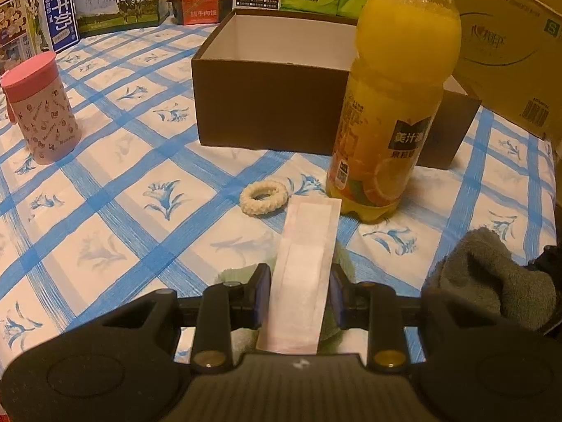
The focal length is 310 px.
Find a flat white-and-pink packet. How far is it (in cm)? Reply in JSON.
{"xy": [304, 264], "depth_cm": 15.0}
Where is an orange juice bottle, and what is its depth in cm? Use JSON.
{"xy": [396, 99], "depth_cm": 22.6}
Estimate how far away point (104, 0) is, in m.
0.61
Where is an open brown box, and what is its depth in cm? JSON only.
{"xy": [267, 99], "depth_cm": 32.6}
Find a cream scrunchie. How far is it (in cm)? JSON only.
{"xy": [264, 196], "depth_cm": 33.1}
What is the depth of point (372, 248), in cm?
30.3
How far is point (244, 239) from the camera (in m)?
0.29
